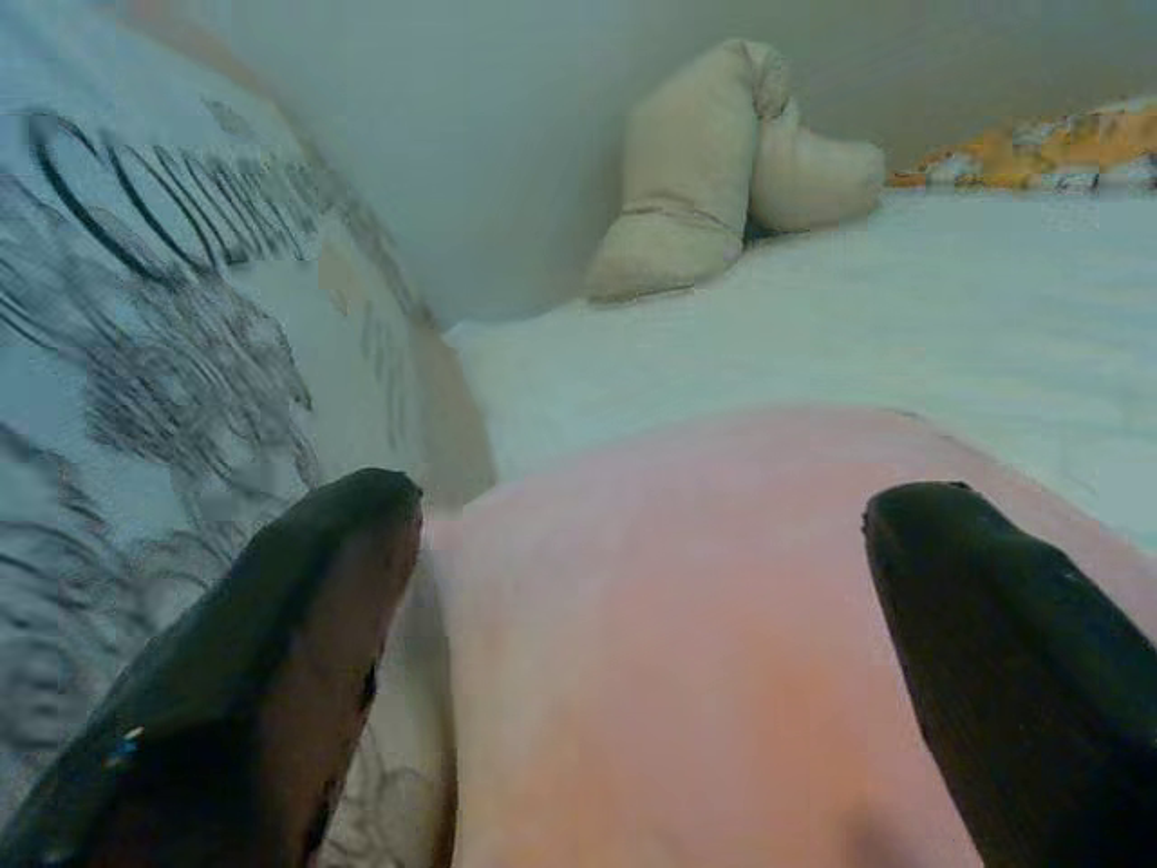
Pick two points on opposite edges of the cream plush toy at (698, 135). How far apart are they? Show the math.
Real size ≈ 25.0 cm
Edges: (673, 76), (742, 239)
Apparent size = sqrt((742 - 673)^2 + (239 - 76)^2) = 177 px
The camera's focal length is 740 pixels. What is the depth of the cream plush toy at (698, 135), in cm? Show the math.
Distance = focal length * real size / apparent size = 740 * 25.0 / 177 = 104.5 cm
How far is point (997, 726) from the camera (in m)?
0.073
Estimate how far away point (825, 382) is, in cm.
62.5
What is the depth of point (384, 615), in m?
0.095
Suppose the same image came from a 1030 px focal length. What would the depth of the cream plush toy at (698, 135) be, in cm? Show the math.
Distance = focal length * real size / apparent size = 1030 * 25.0 / 177 = 145.5 cm
